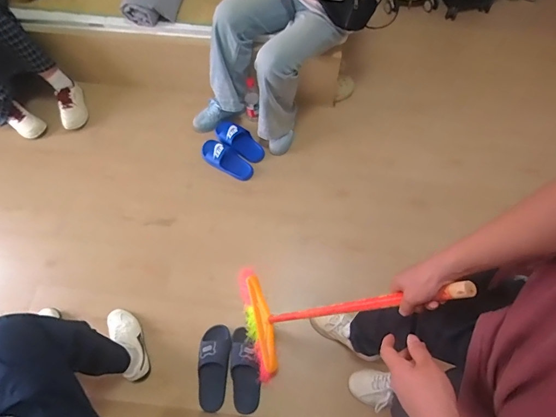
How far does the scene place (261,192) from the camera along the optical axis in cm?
168.0

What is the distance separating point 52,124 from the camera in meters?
1.926

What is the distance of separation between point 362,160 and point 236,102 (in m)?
0.731

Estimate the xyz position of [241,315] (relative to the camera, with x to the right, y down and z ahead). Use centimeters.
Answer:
(-14.6, 43.0, 142.3)

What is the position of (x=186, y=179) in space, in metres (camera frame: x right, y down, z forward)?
(-0.433, -0.138, 1.680)

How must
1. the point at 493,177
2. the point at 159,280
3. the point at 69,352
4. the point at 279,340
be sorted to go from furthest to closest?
the point at 493,177 → the point at 159,280 → the point at 279,340 → the point at 69,352

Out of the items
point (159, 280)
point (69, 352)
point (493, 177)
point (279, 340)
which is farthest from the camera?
point (493, 177)

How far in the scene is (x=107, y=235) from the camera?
1.630 metres

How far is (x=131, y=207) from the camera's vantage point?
1.672 meters

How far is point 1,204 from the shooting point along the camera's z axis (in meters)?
1.772

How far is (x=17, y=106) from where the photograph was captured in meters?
1.823

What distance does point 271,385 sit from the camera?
1313 millimetres

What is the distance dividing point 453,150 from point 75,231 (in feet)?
6.357

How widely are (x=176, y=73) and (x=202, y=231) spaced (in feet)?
2.863

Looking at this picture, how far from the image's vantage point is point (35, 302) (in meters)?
1.510

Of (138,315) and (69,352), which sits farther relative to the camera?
(138,315)

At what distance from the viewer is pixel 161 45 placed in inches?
68.49

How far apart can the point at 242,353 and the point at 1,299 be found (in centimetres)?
110.9

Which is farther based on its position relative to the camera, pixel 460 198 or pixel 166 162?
pixel 460 198

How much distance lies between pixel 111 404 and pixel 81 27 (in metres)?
1.694

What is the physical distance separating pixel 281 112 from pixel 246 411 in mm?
1188

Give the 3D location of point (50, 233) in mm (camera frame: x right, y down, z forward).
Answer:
(-1067, 117, 1667)

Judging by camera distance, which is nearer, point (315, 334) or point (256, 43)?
point (315, 334)
